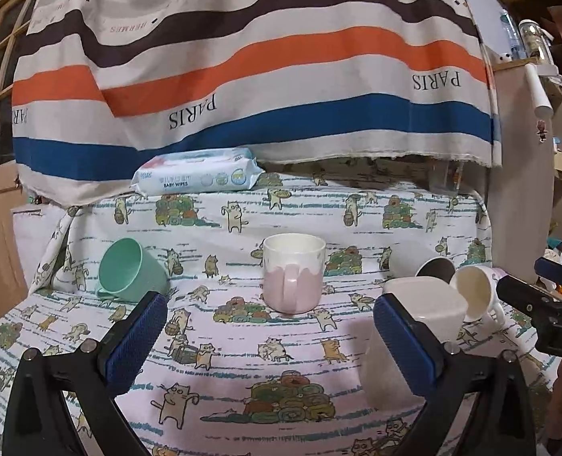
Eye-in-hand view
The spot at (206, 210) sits 376 mm from the camera.
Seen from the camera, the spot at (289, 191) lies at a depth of 396 mm.
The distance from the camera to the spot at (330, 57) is 360 mm.
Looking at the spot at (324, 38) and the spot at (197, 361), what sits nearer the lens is the spot at (197, 361).
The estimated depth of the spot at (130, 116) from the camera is 359 mm.
